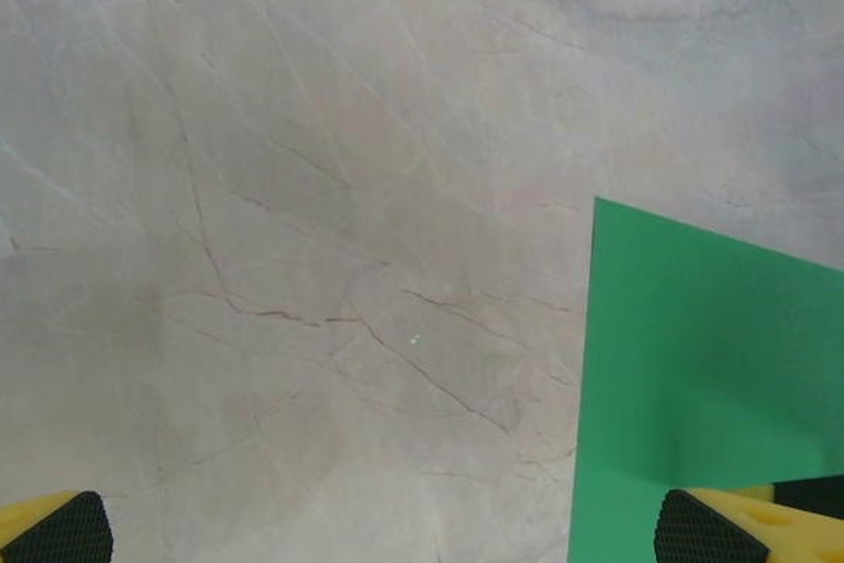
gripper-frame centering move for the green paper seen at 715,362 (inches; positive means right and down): (+5.2, +1.7)
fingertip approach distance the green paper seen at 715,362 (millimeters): 119
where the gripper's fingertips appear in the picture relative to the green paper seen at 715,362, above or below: below
